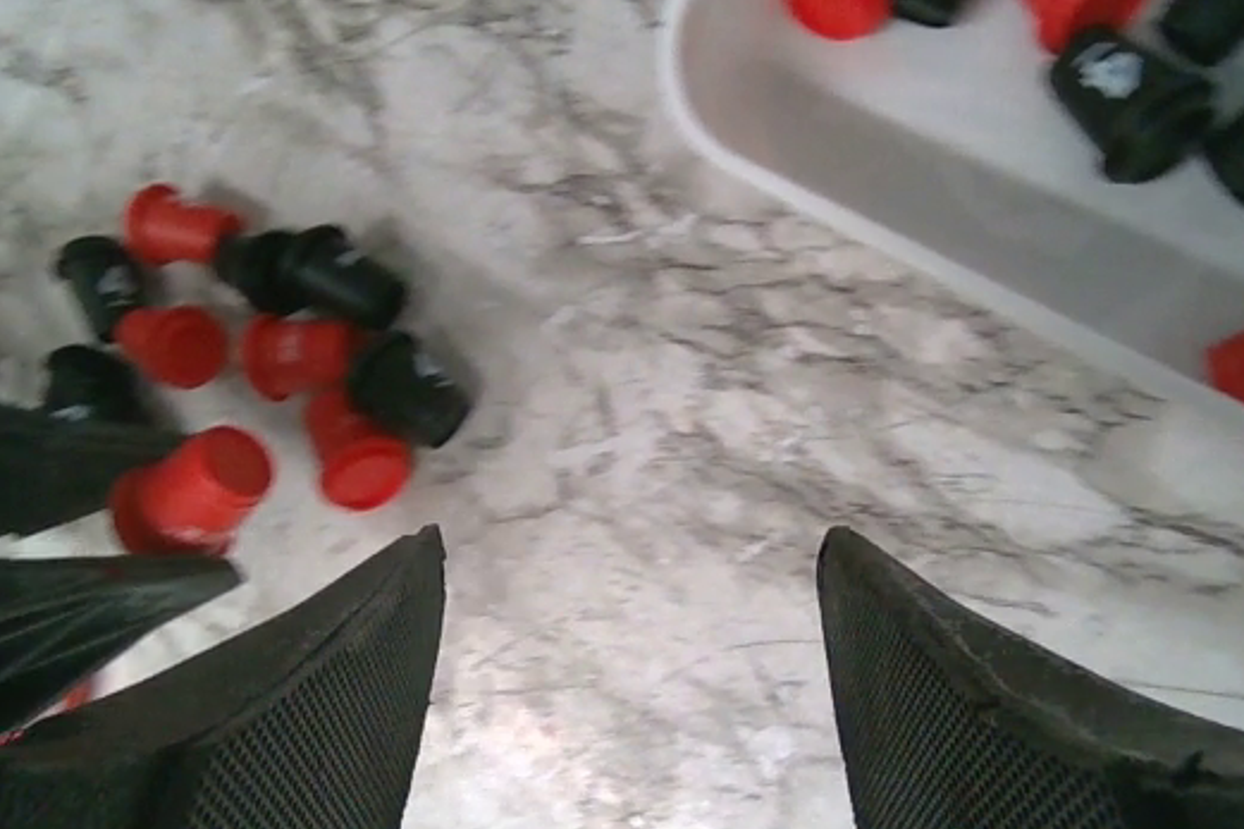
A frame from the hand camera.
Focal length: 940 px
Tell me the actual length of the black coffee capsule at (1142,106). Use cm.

4.6cm.

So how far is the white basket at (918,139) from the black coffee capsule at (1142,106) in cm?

7.2cm.

